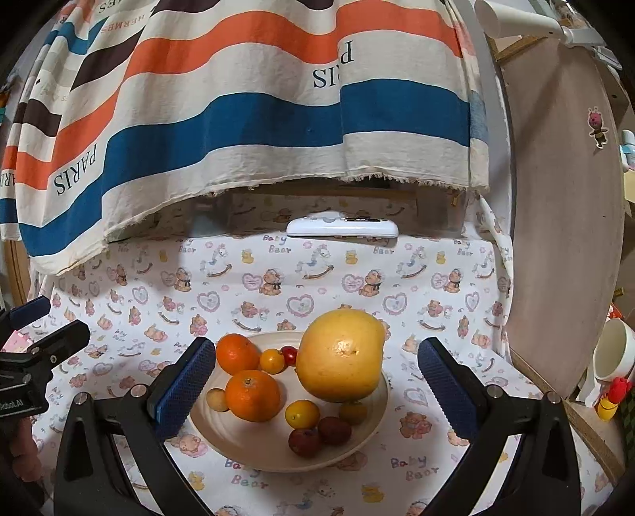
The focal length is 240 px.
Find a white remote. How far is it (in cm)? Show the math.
Pixel: (325, 222)
Opposite edges: (288, 223), (396, 225)
Size in the image = √((396 − 288)² + (225 − 223)²) = 108 px
Actual size ≈ 13.5 cm
Depth = focal length × actual size ÷ size in the image = 240 × 13.5 ÷ 108 = 30.0 cm
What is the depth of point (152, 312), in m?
0.32
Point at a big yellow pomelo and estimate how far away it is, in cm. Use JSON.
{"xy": [340, 353], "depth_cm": 18.4}
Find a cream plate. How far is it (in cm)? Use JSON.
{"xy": [256, 445], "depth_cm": 15.8}
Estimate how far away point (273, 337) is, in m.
0.30
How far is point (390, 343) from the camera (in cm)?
32.4
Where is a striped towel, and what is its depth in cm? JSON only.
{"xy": [146, 106], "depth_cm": 18.6}
